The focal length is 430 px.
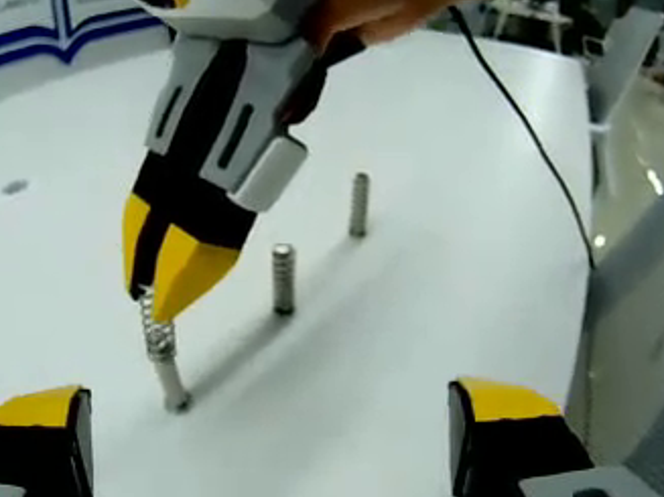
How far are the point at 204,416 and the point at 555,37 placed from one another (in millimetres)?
5554

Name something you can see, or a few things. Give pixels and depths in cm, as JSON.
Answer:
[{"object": "spring", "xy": [151, 331], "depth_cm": 19.5}]

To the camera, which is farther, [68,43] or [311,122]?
[68,43]

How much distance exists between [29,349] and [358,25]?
29.7 centimetres

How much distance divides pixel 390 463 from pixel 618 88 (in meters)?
1.071

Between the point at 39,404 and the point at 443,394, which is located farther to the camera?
the point at 443,394

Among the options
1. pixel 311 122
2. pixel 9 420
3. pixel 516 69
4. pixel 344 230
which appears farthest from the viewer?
pixel 516 69

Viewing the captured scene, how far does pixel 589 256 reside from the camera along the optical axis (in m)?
0.361

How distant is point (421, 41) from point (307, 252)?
118.0cm

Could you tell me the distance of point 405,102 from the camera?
71.0cm

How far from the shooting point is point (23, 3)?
4.731 feet

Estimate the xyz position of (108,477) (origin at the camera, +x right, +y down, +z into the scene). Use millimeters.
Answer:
(-113, 131, 188)

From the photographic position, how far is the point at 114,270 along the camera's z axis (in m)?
0.326

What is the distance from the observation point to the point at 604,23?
3.880 m

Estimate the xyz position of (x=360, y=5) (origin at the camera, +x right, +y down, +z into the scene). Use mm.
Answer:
(15, -97, 154)

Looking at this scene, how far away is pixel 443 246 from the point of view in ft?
1.238

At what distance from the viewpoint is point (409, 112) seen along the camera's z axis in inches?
26.47

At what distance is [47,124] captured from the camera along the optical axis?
60.7 cm
